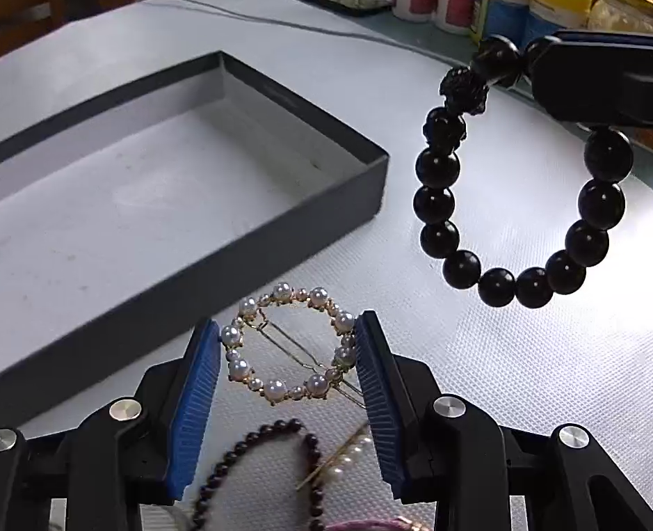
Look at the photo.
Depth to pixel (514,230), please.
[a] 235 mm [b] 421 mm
a
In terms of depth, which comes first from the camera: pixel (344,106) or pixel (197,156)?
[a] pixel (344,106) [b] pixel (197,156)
b
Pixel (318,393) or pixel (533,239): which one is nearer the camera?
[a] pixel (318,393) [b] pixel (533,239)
a
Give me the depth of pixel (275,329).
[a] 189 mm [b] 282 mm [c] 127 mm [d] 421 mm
a
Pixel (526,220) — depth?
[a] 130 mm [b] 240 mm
b
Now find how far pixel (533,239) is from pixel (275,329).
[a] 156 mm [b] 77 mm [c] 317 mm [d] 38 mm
a
